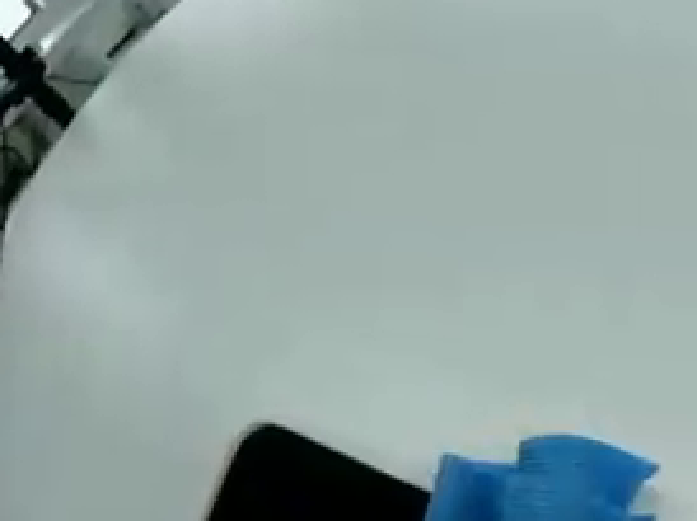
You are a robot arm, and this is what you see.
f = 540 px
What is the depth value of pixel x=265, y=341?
The z-distance from the camera to pixel x=265, y=341 is 21.4 centimeters.
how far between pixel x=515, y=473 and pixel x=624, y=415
The 3D distance between pixel x=515, y=473 and pixel x=624, y=415 comes to 4.5 centimeters.
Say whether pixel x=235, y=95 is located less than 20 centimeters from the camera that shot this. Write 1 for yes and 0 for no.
0
